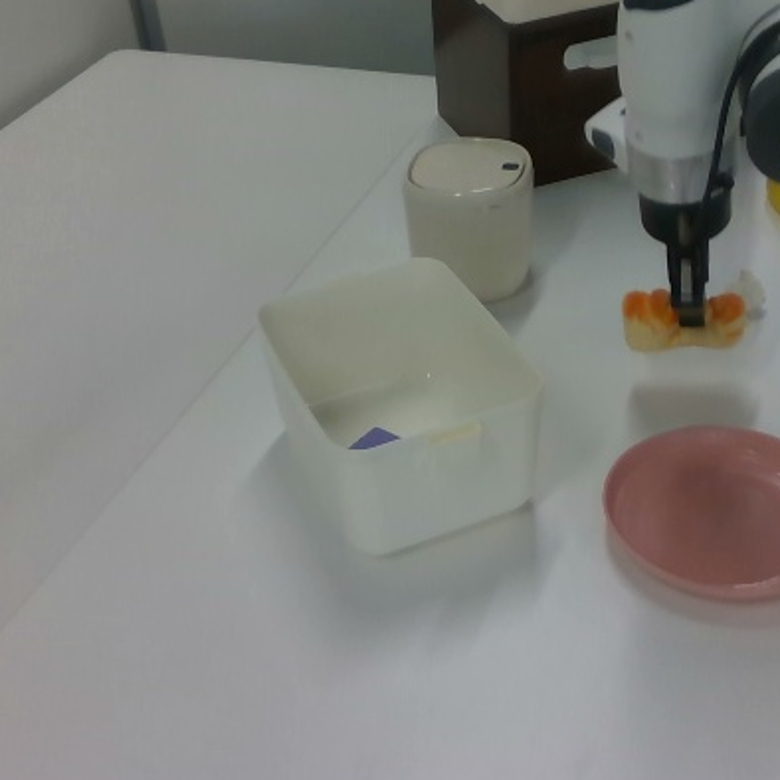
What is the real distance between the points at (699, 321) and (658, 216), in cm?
15.8
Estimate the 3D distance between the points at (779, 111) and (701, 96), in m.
0.08
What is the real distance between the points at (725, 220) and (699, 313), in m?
0.13
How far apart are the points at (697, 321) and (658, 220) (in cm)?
14.5
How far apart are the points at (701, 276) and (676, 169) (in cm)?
15.0
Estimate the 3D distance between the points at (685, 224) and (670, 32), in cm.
18.8
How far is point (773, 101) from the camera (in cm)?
80.0
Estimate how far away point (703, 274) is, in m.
1.04
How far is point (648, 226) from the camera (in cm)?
100.0
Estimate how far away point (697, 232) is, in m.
0.98
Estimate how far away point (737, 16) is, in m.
0.85
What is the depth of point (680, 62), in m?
0.85
